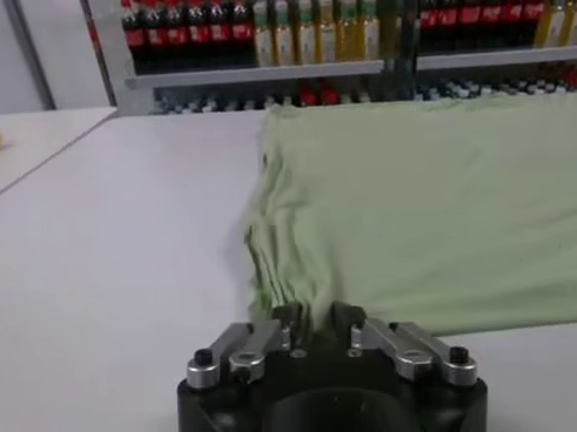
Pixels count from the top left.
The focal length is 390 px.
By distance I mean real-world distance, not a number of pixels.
pixel (x=1, y=242) to pixel (x=543, y=303) straight line: 40.3 cm
pixel (x=543, y=303) or pixel (x=502, y=407) nearer camera: pixel (x=502, y=407)
camera-to-pixel (x=1, y=242) distance: 31.2 cm
pixel (x=58, y=294) distance from lens: 25.6 cm
